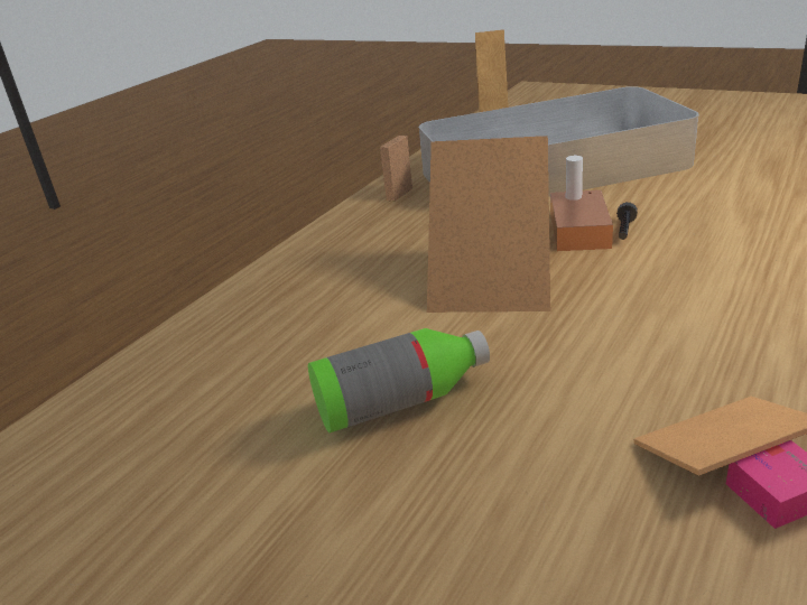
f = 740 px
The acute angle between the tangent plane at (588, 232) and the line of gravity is 1 degree.
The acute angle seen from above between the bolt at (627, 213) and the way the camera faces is 22 degrees.
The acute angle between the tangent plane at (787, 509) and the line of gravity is 0 degrees.
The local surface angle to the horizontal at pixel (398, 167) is 90 degrees.
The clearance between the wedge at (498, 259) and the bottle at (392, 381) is 98 mm.
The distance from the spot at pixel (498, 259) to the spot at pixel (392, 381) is 229 mm.
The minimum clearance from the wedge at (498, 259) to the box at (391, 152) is 174 mm.
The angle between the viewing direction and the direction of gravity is 60 degrees.
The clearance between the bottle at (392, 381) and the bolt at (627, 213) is 280 mm.
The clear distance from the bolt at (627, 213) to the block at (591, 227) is 8 mm.
